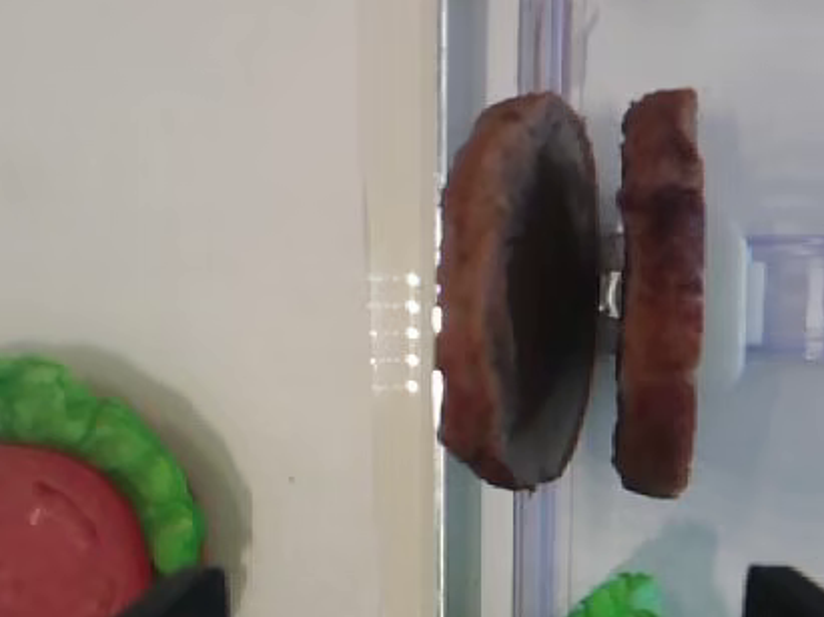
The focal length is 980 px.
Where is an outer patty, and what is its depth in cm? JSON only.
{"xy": [518, 271], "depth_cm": 19.8}
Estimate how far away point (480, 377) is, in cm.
19.5
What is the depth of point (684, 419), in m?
0.189
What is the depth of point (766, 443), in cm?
27.7
